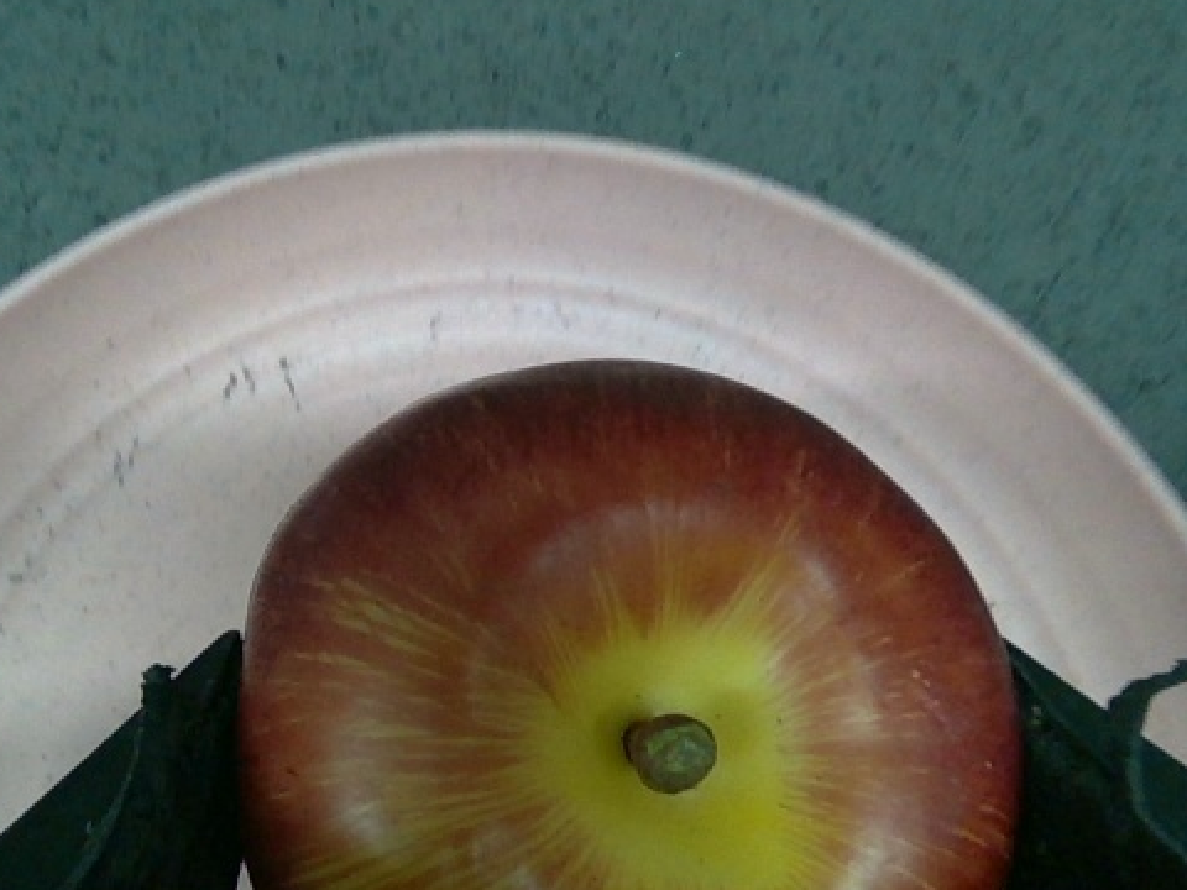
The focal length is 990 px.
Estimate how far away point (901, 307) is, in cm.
15.9
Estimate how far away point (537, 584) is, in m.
0.078
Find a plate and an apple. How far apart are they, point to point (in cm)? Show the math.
Plate: at (40, 520), depth ≈ 15.1 cm
Apple: at (629, 715), depth ≈ 7.7 cm
Gap in the image plane ≈ 8.3 cm
Depth gap = 15.1 - 7.7 = 7.4 cm
Total distance = √(gap in the image plane² + depth gap²) = √(8.3² + 7.4²) = 11.1 cm
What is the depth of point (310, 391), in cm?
16.3
